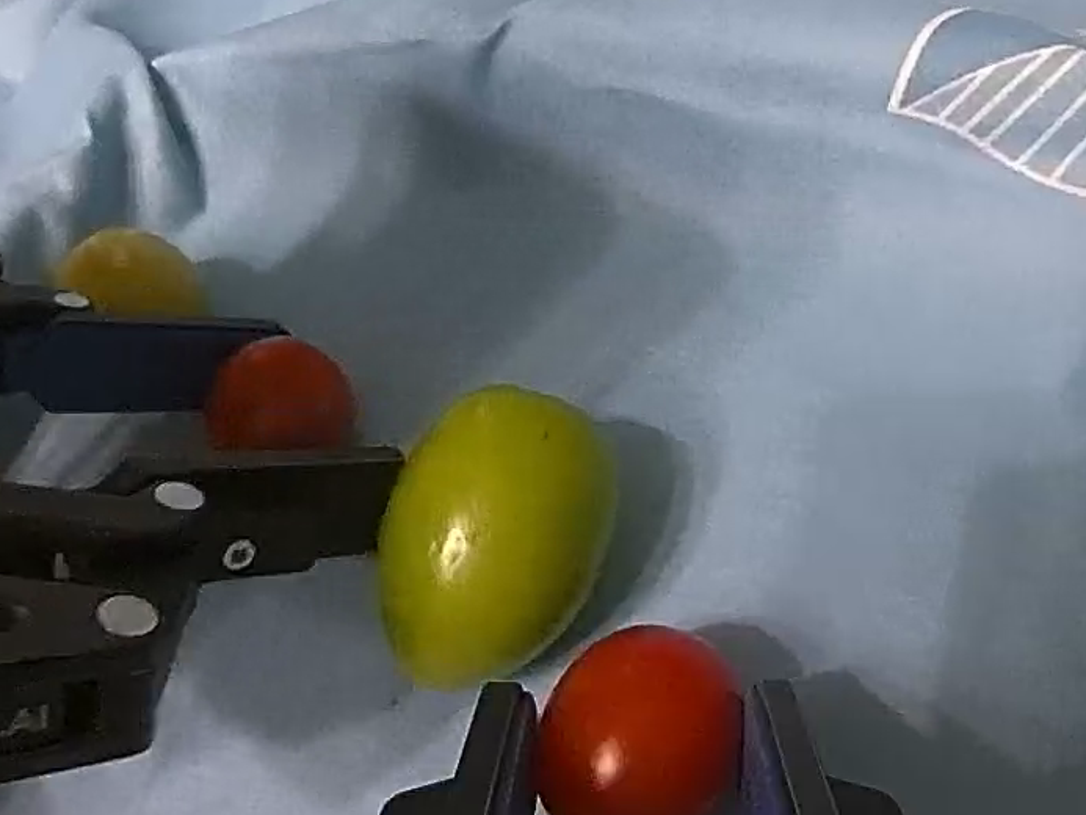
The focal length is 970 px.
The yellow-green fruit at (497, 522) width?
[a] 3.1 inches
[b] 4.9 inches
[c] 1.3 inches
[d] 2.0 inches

[c]

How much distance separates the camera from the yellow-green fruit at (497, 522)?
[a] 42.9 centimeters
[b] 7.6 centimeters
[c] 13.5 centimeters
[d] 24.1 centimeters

[c]

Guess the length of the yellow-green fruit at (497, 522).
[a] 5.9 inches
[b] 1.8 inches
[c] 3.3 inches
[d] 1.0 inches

[b]

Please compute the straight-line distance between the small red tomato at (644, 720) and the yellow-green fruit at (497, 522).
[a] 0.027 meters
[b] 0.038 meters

[b]

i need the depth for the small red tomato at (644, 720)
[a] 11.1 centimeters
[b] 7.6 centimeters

[a]

